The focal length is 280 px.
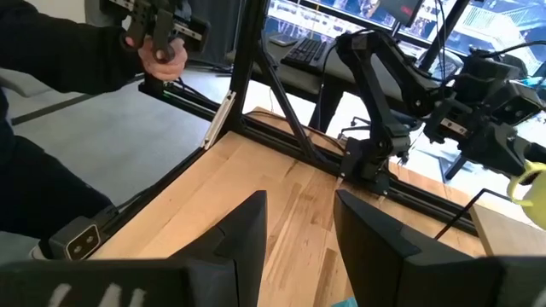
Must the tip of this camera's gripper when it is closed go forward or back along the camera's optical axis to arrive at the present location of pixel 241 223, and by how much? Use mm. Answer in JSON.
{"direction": "back", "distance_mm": 34}

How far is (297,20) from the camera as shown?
3628mm

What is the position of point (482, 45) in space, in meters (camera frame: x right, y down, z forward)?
(2.393, -1.274, 3.192)

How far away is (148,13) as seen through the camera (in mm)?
374

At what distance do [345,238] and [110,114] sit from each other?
7.735 ft

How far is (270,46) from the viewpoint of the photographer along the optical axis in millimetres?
1202

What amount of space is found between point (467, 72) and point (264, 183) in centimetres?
42.6

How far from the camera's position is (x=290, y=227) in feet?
1.716

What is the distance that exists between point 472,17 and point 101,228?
4039 mm

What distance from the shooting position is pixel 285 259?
46.4cm

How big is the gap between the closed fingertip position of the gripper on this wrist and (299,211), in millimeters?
465

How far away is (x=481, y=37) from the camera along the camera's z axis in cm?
316.6

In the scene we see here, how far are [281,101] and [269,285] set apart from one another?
39.3cm

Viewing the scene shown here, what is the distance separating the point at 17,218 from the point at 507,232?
1064 mm

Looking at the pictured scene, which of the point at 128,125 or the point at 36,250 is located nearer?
the point at 36,250

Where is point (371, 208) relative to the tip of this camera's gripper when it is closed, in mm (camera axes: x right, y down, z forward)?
(19, -2, -24)

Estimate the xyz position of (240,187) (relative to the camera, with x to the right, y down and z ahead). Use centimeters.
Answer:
(-7.8, 6.8, 57.3)

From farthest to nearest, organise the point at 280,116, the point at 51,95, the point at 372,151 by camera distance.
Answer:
the point at 51,95, the point at 280,116, the point at 372,151

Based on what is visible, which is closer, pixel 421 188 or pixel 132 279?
pixel 132 279

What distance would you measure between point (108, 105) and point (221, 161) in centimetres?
198.0

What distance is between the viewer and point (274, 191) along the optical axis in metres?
0.592

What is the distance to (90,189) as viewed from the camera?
2.787ft

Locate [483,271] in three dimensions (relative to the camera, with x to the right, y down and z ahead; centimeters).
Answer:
(2.9, 1.6, 3.8)

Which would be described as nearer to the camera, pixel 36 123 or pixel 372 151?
pixel 372 151

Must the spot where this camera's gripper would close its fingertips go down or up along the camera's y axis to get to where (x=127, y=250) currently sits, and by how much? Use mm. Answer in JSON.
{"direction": "down", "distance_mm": 123}

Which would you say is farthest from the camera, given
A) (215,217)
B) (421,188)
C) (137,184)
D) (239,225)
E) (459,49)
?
(459,49)

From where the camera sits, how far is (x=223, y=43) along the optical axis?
9.929ft
